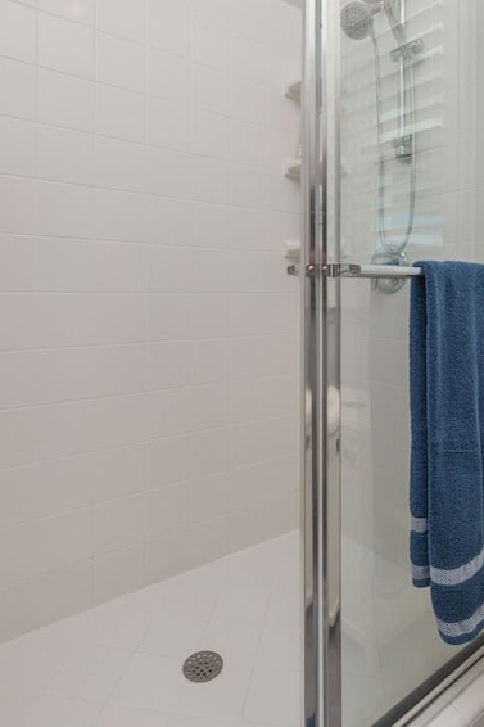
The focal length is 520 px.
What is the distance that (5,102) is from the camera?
4.21ft

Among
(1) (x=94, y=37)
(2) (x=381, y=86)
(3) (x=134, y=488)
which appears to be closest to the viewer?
(2) (x=381, y=86)

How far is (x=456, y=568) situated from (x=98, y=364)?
105cm

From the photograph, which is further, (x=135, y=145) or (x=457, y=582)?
(x=135, y=145)

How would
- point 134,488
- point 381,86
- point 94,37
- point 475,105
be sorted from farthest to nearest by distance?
point 134,488 → point 94,37 → point 475,105 → point 381,86

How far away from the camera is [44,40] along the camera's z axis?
51.5 inches

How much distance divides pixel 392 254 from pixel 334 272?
173 millimetres

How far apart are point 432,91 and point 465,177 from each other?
0.64 ft

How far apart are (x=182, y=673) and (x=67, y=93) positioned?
1.50m

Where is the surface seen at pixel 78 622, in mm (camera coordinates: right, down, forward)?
(-439, 690, 1555)

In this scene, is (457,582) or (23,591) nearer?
(457,582)

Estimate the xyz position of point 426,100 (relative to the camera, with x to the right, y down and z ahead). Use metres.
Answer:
(0.36, -0.52, 0.94)

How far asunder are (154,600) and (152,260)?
39.6 inches

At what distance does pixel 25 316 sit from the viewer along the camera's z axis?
4.59ft

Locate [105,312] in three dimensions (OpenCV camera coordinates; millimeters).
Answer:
(-392, -159, 1523)

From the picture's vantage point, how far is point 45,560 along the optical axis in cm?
152

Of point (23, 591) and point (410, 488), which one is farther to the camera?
point (23, 591)

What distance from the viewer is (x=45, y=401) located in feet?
4.78

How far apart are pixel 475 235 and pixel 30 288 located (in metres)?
1.12

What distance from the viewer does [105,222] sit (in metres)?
1.48

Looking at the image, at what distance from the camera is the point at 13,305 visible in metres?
1.38

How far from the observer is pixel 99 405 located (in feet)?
5.07

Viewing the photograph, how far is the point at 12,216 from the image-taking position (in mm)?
1339
